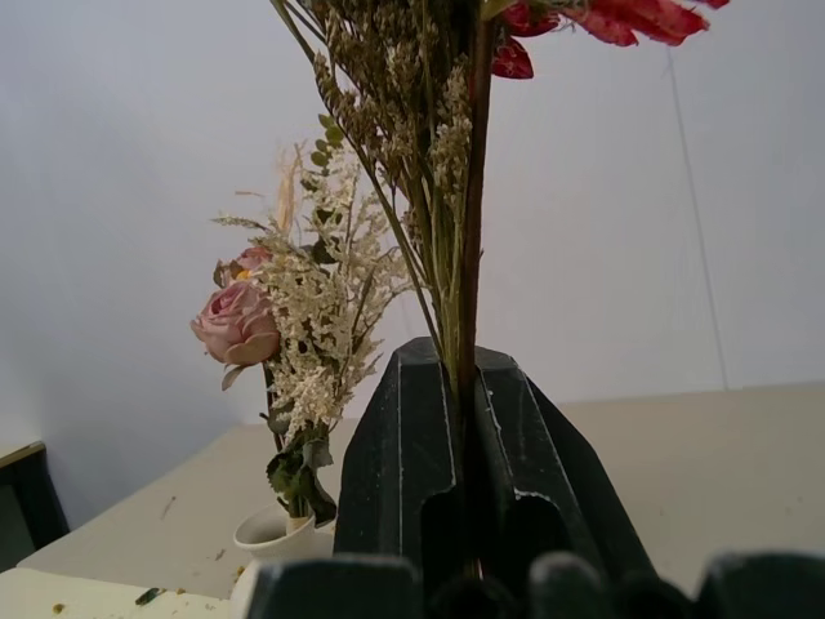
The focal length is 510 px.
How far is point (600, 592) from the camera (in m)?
0.047
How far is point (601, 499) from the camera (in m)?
0.062
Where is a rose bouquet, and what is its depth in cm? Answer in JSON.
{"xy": [297, 306], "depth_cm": 24.7}
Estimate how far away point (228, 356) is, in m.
0.248
